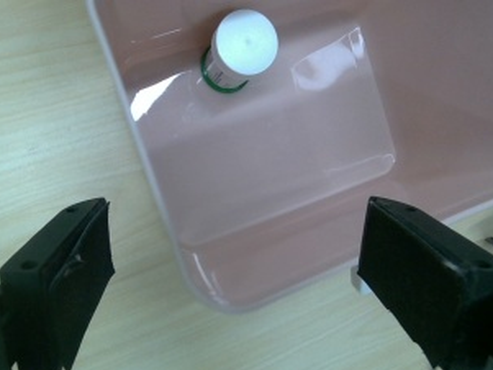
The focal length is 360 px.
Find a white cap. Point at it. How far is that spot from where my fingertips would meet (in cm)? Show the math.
Where the fingertips would meet: pixel (231, 220), depth ~ 11.4 cm
White cap: pixel (246, 40), depth ~ 21.5 cm
Forward = object depth - fingertip depth = 21.5 - 11.4 = 10.1 cm
Right of the fingertips ~ 1.8 cm
Down from the fingertips ~ -10.3 cm
Total distance = sqrt(forward**2 + right**2 + down**2) = sqrt(10.1**2 + 1.8**2 + (-10.3)**2) = 14.5 cm
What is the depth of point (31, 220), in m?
0.247
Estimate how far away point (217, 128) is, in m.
0.271
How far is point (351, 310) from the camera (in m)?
0.302
